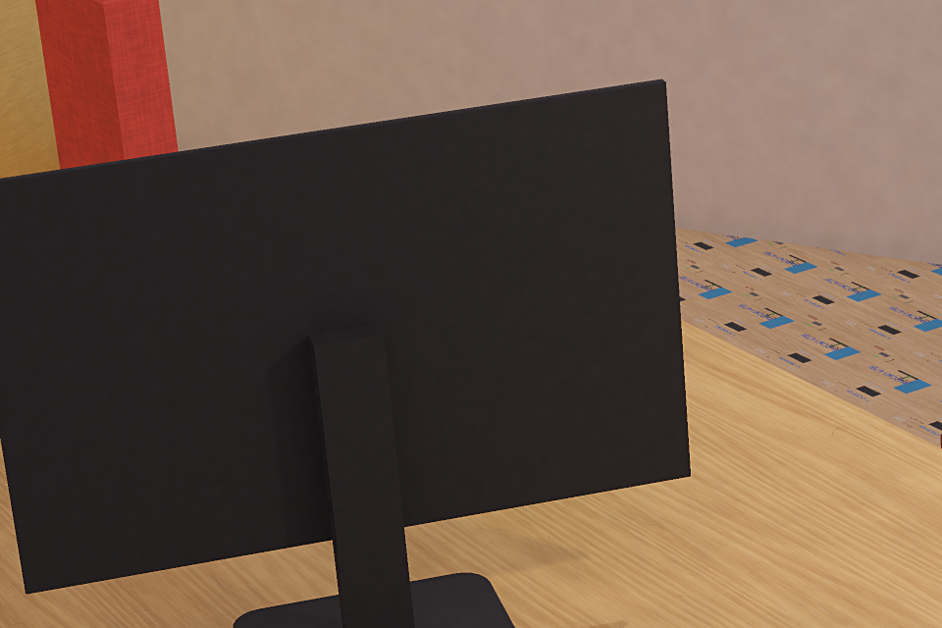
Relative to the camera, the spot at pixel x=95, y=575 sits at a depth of two hundred sixteen centimetres.
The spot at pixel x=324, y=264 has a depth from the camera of two hundred twelve centimetres.
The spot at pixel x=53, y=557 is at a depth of two hundred fifteen centimetres.
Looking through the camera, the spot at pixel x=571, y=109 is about two hundred twelve centimetres away.
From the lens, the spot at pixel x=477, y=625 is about two hundred twenty-four centimetres away.
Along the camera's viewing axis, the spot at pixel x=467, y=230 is two hundred fourteen centimetres out.
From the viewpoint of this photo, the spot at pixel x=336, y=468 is two hundred fifteen centimetres away.
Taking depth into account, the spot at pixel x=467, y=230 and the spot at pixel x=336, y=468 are twenty-one centimetres apart.
